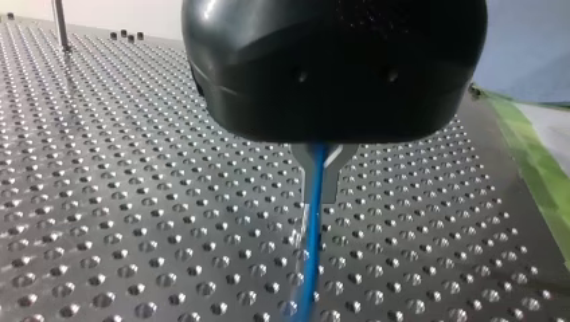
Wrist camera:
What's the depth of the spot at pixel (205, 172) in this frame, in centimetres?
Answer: Around 29.6 cm.
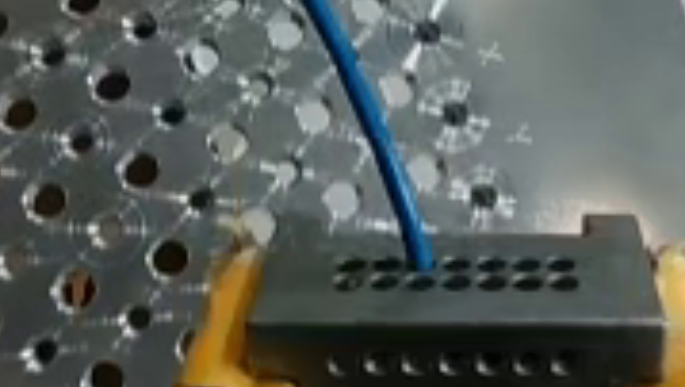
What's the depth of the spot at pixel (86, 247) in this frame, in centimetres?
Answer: Around 25.1 cm.
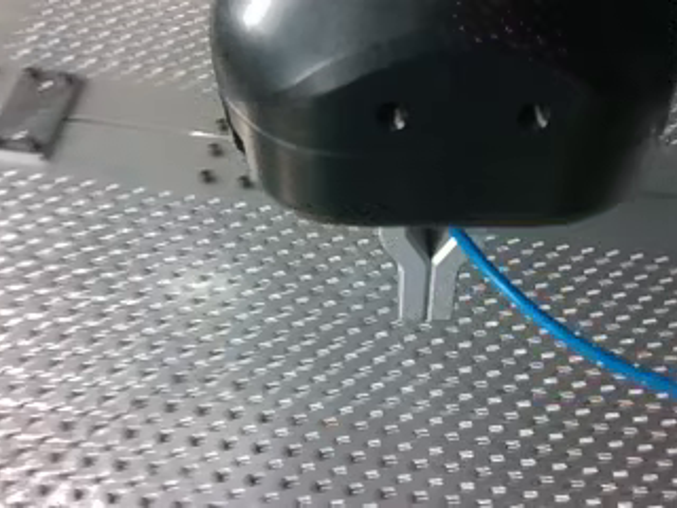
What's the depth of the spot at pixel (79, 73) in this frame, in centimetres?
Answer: Around 59.5 cm.
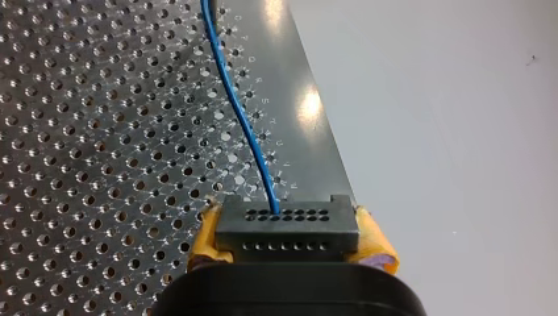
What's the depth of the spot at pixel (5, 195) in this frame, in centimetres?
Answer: Around 31.3 cm.
